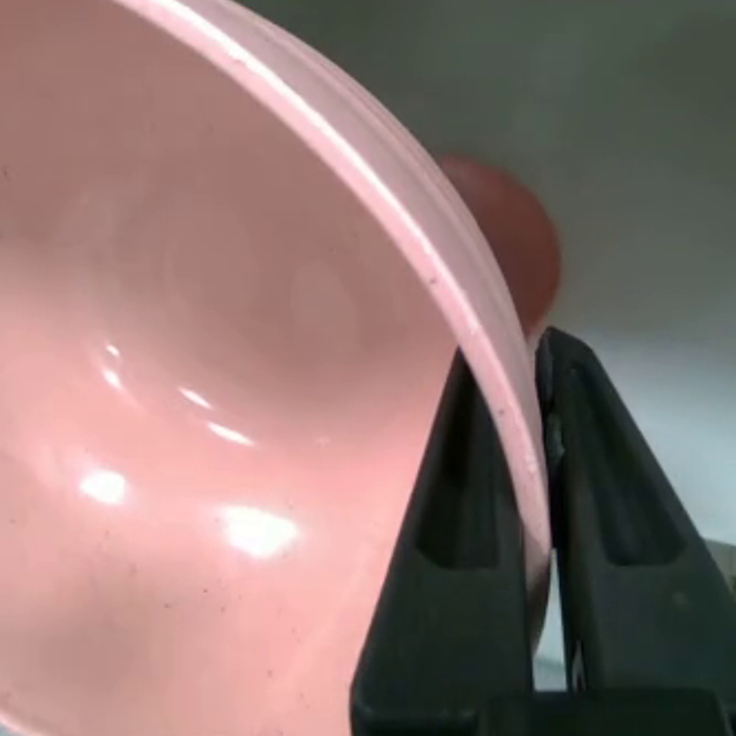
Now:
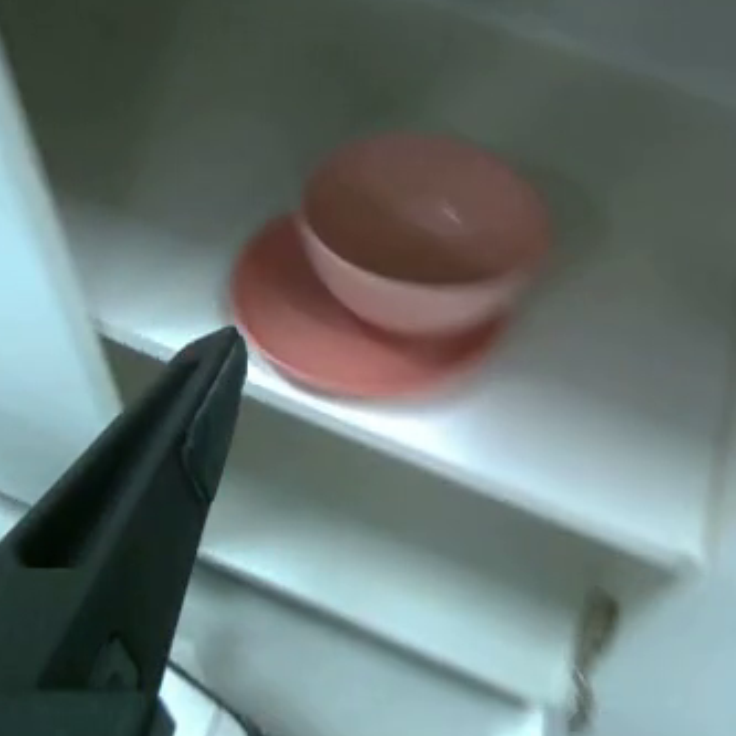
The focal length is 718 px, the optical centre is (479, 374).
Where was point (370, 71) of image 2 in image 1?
[337, 7]
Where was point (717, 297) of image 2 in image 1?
out of view
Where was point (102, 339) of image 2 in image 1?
hidden
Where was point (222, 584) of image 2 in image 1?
hidden
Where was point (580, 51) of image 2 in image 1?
out of view
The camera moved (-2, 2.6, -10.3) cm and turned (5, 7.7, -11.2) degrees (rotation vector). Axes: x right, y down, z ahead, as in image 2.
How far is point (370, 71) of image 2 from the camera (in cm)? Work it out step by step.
Match in image 1: (337, 7)
Lens distortion: small
Without the rotation = (337, 7) rotated by (-5, -7.7, 11.2) degrees = (311, 44)
Disparity in x = 311 − 370 = -59 px
Pixels from centre = 311 − 479 = -168 px
Depth = (focal length × move right − pixels from centre × move ahead) / disparity = (718 × (-2) − (-168) × (-10.3)) / (-59) = (-1436 − 1730.4) / (-59) = -3166.4 / (-59) = 53.7 cm
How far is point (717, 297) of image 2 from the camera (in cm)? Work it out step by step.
Match in image 1: out of view, so can't triangulate
Estimated depth ≈ 46.1 cm
